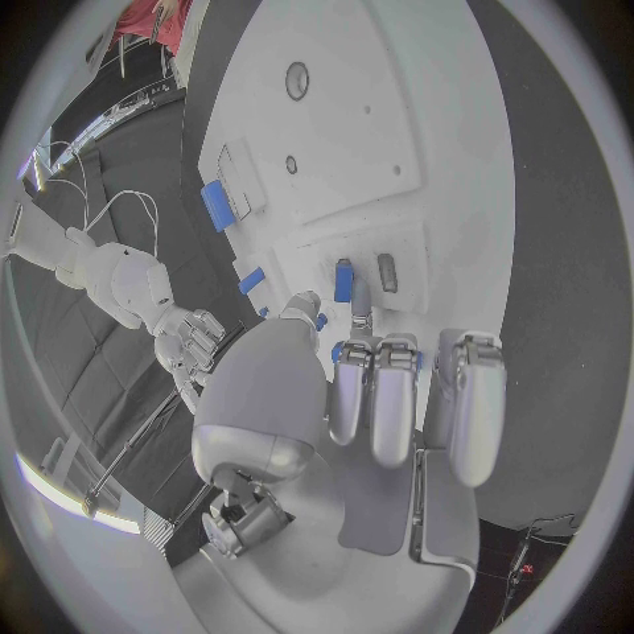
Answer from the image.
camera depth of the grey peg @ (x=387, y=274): 117 mm
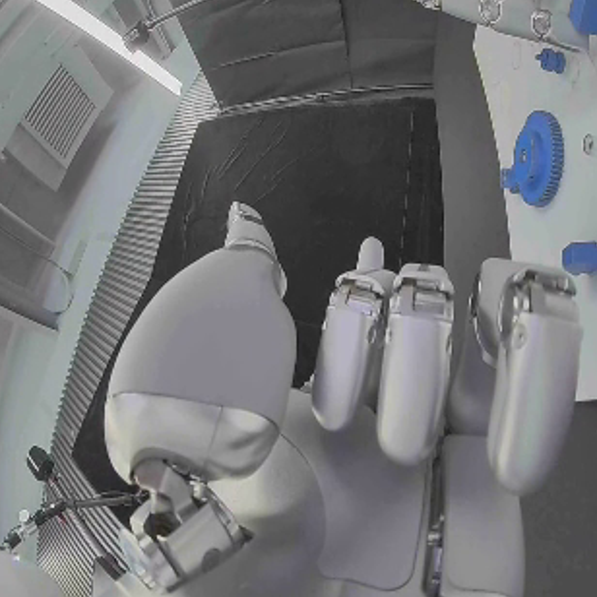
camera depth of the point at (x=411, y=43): 801 mm
